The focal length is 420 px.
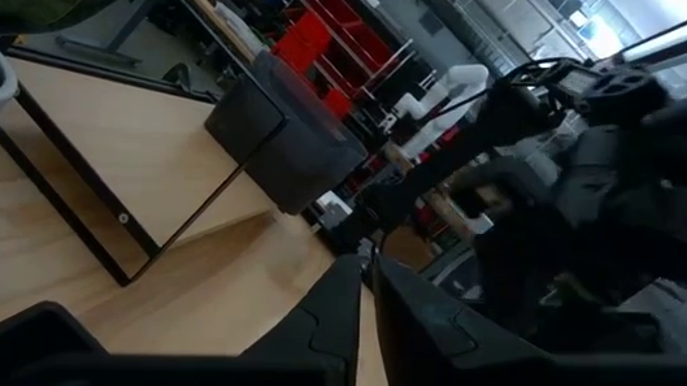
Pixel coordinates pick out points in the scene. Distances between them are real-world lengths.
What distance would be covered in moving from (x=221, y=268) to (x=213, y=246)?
1.29 inches

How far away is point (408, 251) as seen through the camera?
3.18m

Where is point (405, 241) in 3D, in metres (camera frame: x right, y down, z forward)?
(0.468, 0.365, 3.188)

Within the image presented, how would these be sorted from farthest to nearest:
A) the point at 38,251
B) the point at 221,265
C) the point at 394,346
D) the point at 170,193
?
the point at 221,265 → the point at 170,193 → the point at 38,251 → the point at 394,346

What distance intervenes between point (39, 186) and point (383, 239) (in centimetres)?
54.5

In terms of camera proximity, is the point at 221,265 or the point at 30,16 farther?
the point at 221,265

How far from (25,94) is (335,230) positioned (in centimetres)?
53.6

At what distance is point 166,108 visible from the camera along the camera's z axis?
0.54 m

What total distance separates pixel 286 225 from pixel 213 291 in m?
0.30

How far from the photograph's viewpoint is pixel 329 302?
7.5 cm

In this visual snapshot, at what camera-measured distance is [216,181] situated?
1.615 ft

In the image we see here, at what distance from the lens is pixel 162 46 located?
3.52 m

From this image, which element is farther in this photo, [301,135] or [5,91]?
[301,135]

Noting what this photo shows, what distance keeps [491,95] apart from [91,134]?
1.634 ft

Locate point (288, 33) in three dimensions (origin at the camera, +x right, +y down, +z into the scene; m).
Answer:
(-0.317, -0.923, 2.441)

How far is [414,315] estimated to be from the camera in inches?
2.84

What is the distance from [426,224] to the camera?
325.0cm

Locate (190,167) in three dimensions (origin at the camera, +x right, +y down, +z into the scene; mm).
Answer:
(-171, -29, 464)

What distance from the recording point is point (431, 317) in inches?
2.76

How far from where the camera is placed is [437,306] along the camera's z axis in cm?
7.4

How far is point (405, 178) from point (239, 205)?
31.6 cm

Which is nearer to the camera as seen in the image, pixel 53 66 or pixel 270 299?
pixel 53 66

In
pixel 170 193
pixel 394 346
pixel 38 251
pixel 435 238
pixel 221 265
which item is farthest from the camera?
pixel 435 238
